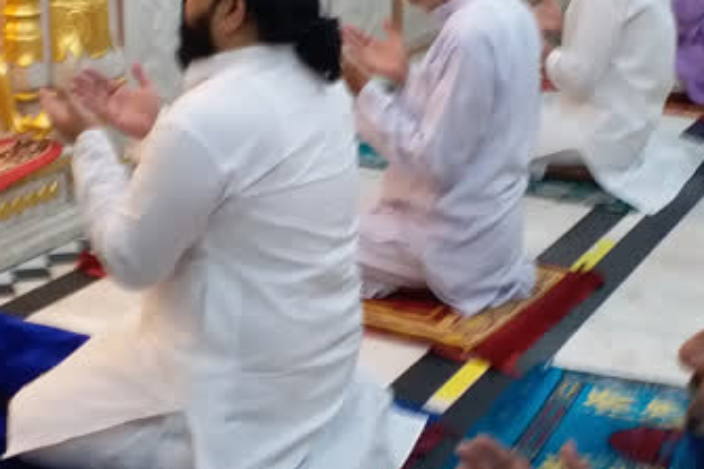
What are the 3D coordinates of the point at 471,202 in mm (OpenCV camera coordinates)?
(332, -88, 3947)

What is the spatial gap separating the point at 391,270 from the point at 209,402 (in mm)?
1441

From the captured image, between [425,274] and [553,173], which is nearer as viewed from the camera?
[425,274]

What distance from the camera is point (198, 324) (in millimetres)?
2716

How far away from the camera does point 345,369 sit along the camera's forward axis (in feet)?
9.54

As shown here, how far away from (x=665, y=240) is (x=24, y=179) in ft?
6.97

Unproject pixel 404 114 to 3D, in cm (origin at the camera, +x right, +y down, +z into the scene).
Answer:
(15, -33, 396)

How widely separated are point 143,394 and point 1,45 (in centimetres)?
214

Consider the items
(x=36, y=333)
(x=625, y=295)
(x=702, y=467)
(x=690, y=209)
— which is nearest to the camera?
(x=702, y=467)

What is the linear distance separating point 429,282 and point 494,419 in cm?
70

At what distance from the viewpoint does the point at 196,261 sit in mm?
2698

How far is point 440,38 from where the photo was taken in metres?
3.77

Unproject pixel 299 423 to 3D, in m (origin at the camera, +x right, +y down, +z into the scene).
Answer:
(-0.10, 0.37, 2.82)

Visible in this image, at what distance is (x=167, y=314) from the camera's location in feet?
9.08

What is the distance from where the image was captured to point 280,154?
2.64 m

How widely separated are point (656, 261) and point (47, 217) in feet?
6.41

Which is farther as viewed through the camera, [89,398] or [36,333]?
[36,333]

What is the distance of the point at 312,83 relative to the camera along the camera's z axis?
274 centimetres

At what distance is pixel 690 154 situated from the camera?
568cm

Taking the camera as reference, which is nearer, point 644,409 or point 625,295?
point 644,409

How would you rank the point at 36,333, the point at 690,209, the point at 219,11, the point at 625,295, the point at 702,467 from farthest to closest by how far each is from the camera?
the point at 690,209
the point at 625,295
the point at 36,333
the point at 219,11
the point at 702,467

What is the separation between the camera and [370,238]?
13.5 feet

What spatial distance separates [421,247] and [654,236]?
3.93 ft
